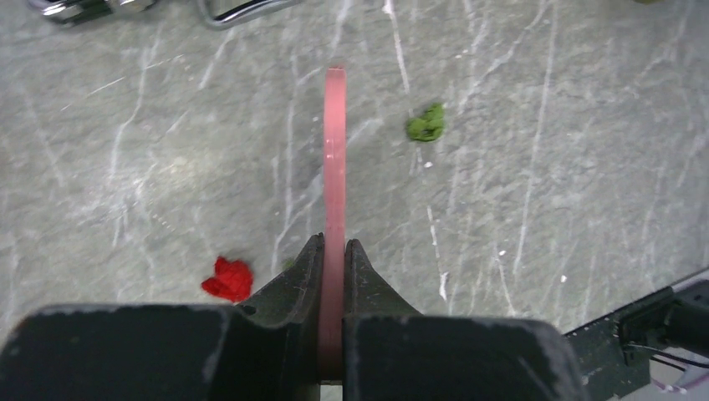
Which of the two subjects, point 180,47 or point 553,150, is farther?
point 553,150

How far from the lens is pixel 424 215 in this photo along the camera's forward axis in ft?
1.264

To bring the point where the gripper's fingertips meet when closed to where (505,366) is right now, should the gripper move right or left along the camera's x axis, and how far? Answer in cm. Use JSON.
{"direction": "right", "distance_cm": 1.9}

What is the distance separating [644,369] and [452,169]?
433mm

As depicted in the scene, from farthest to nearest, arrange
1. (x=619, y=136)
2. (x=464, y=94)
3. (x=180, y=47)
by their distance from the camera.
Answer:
1. (x=619, y=136)
2. (x=464, y=94)
3. (x=180, y=47)

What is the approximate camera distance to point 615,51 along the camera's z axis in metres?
0.460

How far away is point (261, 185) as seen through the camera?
329 millimetres

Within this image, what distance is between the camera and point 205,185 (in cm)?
31.4

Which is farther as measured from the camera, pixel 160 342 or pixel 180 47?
pixel 180 47

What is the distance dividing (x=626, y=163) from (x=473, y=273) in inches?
10.83

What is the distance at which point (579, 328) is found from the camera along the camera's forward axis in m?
0.473

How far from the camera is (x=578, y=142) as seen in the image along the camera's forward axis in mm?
449

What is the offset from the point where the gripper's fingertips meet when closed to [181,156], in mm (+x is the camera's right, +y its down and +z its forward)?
(-141, -57, 156)

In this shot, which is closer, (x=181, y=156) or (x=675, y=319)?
(x=181, y=156)

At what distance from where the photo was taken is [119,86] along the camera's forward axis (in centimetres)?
28.8

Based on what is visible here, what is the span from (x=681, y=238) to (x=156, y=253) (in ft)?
2.264

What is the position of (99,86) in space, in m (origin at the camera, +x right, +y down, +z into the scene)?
(-0.202, -0.092, 0.283)

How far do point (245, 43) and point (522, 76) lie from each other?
12.12 inches

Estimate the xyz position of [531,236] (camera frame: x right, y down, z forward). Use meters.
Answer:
(0.215, 0.040, 0.434)

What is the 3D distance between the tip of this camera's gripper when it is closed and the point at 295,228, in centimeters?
19.8

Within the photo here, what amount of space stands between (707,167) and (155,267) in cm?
74.4

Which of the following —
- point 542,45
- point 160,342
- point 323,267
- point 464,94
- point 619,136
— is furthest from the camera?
point 619,136

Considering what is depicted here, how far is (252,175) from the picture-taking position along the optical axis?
0.326 meters

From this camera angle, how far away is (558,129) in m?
0.437

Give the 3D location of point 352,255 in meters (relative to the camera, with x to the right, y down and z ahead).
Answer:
(0.000, 0.017, 0.120)

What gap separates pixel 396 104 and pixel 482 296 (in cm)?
23.9

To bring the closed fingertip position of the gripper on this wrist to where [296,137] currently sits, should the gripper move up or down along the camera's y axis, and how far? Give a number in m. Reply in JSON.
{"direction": "up", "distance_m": 0.078}
